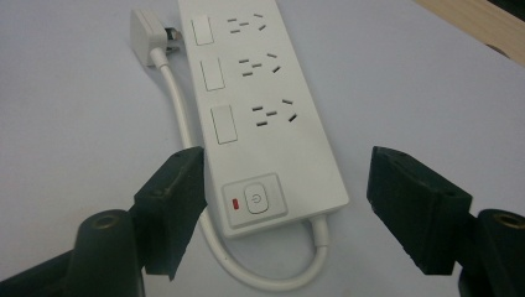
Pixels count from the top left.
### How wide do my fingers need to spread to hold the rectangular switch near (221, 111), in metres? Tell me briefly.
0.014 metres or so.

